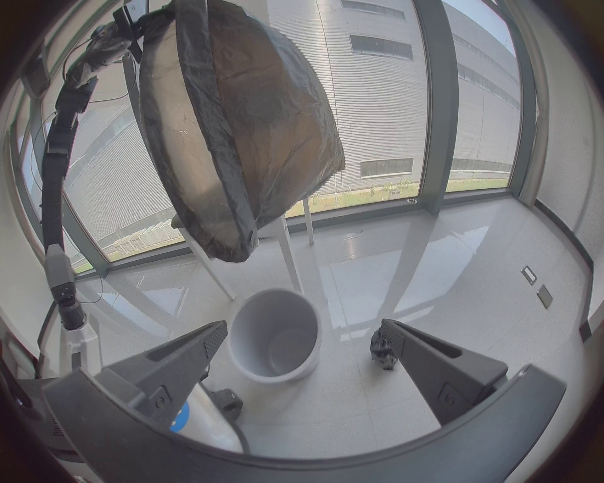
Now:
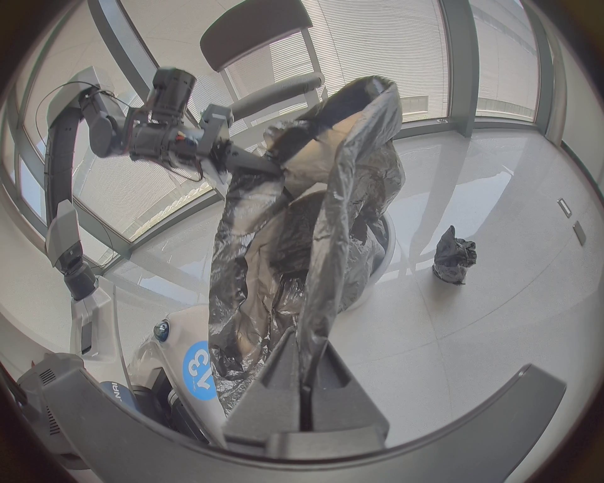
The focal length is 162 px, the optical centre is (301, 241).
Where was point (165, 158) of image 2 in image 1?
moved
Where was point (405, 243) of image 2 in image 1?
[353, 326]
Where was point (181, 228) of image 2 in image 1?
[160, 266]
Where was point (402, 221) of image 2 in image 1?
[354, 304]
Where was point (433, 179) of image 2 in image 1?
[392, 263]
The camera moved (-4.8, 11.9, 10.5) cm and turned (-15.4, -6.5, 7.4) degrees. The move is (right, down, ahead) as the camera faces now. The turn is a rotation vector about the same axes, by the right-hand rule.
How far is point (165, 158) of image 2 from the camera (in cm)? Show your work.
In image 1: it moved, so can't triangulate
Estimated depth ≈ 15.8 cm
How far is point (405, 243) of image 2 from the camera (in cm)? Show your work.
In image 1: (353, 326)
Lens distortion: too large to triangulate
Estimated depth ≈ 45.3 cm
